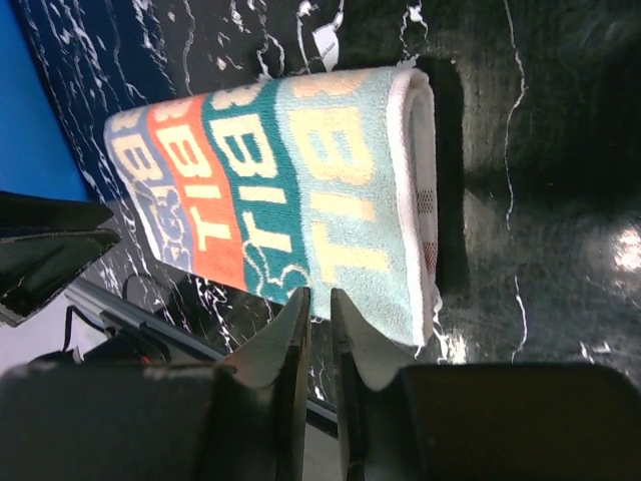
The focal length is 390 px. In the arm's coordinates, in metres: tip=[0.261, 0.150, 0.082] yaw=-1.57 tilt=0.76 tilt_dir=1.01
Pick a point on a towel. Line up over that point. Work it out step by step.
Towel: pixel (270, 187)
Where the gripper would land: (384, 248)
Error right in the picture ≈ -0.075 m
Error up in the picture ≈ 0.012 m
Picture right, in the arm's axes = (cos(yaw), sin(yaw)) = (cos(-1.57), sin(-1.57)) = (0.001, -1.000)
Picture up, in the arm's axes = (-sin(yaw), cos(yaw)) = (1.000, 0.001)
Move = error right × picture right + error up × picture up = -0.075 × (0.001, -1.000) + 0.012 × (1.000, 0.001) = (0.012, 0.075) m
Target = tip + move = (0.261, 0.150) + (0.012, 0.075) = (0.273, 0.225) m
Distance to move = √(0.012² + 0.075²) = 0.076 m
Already lined up (within 0.02 m)? 0.076 ≥ 0.02, so no
